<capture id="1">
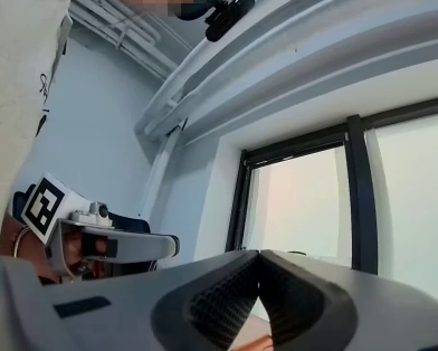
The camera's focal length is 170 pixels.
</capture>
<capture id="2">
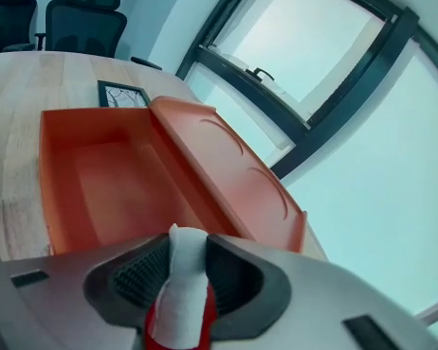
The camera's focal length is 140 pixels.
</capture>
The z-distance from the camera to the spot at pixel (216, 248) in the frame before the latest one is 3.8 ft.
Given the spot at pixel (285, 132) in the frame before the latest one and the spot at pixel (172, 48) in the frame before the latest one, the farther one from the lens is the spot at pixel (172, 48) in the frame before the latest one.
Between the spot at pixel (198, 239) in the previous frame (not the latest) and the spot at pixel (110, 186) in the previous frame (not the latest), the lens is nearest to the spot at pixel (198, 239) in the previous frame (not the latest).
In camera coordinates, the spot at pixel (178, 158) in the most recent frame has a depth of 0.5 ft.
